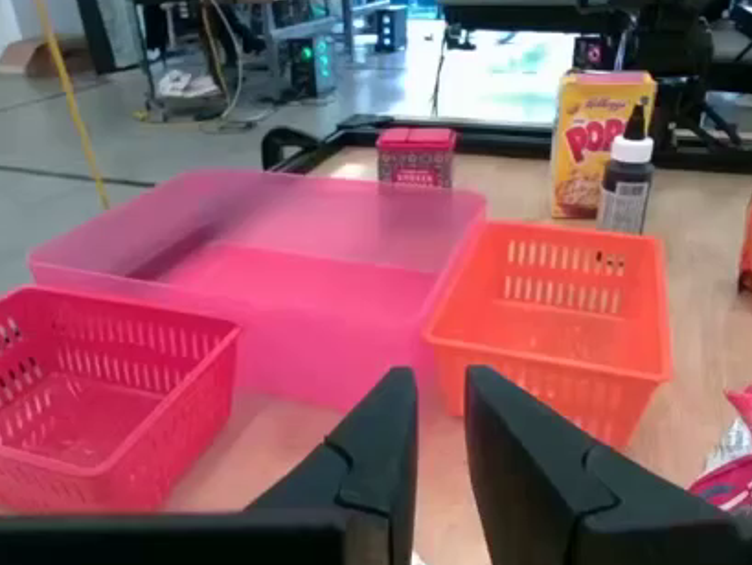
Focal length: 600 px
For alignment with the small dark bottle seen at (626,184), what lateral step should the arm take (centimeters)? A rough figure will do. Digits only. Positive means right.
+17
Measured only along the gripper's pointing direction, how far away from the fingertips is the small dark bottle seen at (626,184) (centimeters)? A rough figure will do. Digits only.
34
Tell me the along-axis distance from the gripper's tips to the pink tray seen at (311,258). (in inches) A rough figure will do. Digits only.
15
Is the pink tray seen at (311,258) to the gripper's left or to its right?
left
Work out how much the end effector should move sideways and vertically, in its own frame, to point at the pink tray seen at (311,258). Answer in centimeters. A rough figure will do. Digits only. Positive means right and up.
-7, -9
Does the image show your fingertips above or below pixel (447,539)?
above
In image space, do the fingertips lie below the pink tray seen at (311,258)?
yes
